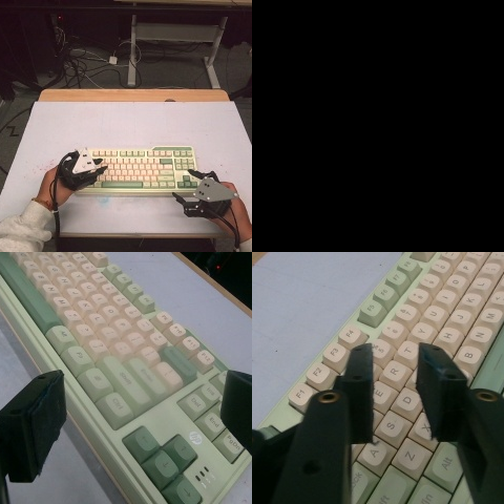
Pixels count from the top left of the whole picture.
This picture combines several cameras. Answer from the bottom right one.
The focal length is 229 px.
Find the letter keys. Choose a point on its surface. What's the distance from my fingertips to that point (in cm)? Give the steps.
Where the fingertips would meet: at (393, 368), depth ≈ 10.8 cm
Letter keys: at (399, 371), depth ≈ 15.5 cm
Forward = object depth − fingertip depth = 15.5 − 10.8 = 4.7 cm
Right of the fingertips ≈ 0.6 cm
Down from the fingertips ≈ 0.0 cm
Straight-line distance = √(forward² + right² + down²) = √(4.7² + 0.6² + 0.0²) = 4.7 cm
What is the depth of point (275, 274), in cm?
31.4
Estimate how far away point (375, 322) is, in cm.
18.0
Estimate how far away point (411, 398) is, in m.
0.14
